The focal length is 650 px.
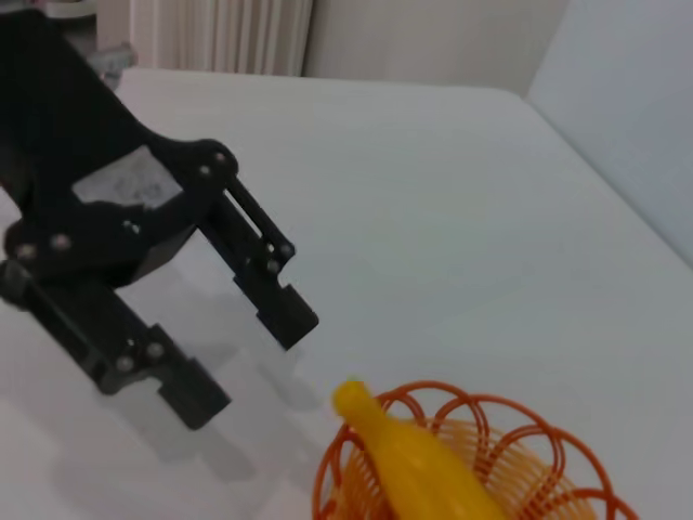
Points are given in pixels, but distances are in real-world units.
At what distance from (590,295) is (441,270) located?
0.094 meters

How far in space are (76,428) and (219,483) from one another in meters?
0.062

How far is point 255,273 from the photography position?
229 mm

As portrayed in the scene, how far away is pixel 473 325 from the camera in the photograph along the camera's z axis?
36.0 centimetres

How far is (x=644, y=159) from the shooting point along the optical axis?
0.500m

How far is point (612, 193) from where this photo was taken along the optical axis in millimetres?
504

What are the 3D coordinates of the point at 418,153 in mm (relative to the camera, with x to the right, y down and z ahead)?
(48, -81, 490)

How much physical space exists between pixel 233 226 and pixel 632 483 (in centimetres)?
21.6

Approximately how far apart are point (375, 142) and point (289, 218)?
12.4cm

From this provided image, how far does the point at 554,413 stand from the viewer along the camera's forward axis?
0.324 meters

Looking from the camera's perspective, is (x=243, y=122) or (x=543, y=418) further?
(x=243, y=122)

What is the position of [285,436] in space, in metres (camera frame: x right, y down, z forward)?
(-0.029, 0.075, 0.282)

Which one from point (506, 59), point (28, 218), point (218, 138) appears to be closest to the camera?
point (28, 218)

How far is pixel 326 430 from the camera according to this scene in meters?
0.288

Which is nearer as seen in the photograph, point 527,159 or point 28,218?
point 28,218

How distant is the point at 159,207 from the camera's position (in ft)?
0.616

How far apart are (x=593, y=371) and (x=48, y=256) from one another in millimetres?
282

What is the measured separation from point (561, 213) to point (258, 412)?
0.911ft

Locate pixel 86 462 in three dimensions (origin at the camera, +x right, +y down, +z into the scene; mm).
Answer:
(-103, 78, 256)

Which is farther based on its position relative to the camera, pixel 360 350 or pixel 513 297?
pixel 513 297

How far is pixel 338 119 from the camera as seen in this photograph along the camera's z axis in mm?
503

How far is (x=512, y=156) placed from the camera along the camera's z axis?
20.30 inches

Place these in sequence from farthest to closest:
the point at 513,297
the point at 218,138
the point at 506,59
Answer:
the point at 506,59 > the point at 218,138 > the point at 513,297
